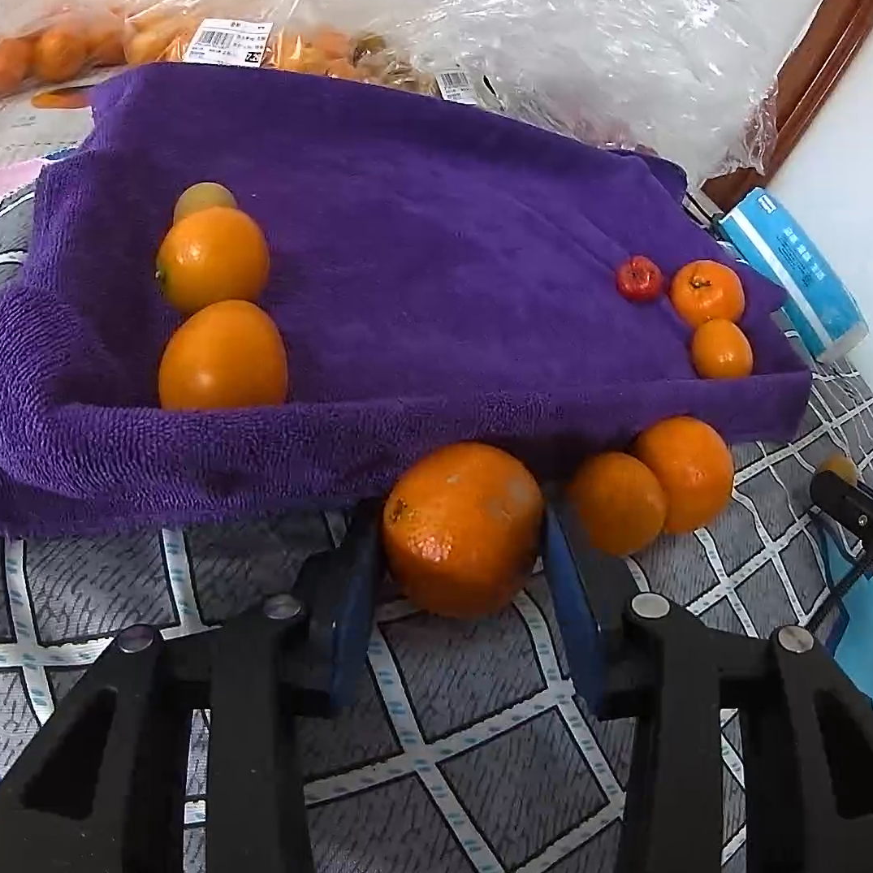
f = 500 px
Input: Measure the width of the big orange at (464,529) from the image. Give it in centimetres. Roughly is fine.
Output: 3 centimetres.
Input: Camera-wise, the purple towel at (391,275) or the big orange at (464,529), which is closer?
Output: The big orange.
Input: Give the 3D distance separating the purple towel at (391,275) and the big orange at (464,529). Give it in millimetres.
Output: 113 millimetres.
